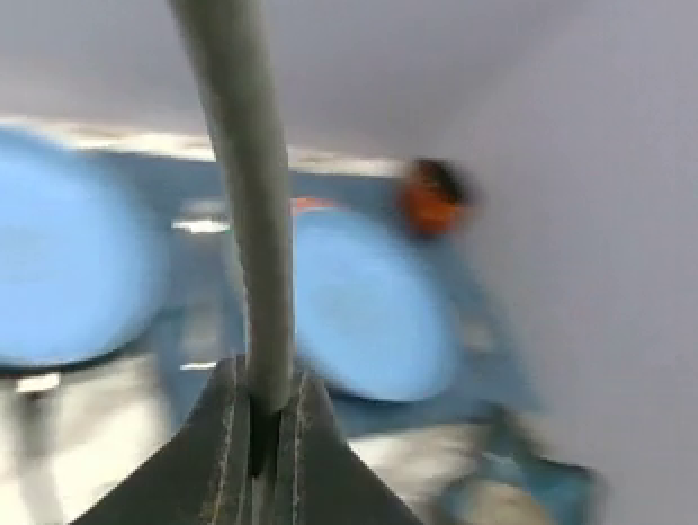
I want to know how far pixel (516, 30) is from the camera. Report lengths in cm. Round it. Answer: 89 cm
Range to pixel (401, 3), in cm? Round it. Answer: 79 cm
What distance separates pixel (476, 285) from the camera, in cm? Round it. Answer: 96 cm
